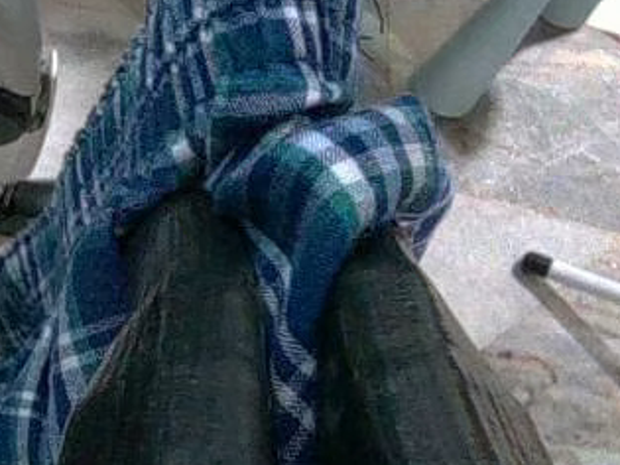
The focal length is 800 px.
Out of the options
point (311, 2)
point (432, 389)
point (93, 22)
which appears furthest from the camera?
point (93, 22)

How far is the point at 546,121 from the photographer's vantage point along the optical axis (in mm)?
1069

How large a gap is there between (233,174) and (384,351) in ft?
0.08

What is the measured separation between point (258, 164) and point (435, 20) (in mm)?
1040

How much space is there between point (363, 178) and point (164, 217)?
0.074ft

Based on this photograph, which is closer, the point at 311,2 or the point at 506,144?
the point at 311,2

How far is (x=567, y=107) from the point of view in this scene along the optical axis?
3.562 feet

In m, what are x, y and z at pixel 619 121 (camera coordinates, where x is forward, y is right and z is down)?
(1.103, 0.398, -0.147)

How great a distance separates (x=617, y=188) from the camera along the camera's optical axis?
1.07 metres

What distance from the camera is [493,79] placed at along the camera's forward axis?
1.07m

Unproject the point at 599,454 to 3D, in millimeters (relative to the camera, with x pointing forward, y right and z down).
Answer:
(953, 316, 245)

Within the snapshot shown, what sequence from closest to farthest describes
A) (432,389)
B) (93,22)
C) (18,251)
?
(432,389) → (18,251) → (93,22)

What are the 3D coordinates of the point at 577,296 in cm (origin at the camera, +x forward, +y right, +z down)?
(100.3, 31.1, 7.4)

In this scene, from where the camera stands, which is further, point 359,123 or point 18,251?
point 18,251

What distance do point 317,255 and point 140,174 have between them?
3.1cm

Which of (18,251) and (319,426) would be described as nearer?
(319,426)

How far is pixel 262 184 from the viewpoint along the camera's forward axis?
0.08 meters

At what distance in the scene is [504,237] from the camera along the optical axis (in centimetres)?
100.0

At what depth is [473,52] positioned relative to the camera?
0.92 metres

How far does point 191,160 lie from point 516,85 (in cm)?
103.9

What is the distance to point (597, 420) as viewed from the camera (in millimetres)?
964

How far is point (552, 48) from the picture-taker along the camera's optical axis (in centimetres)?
110.8
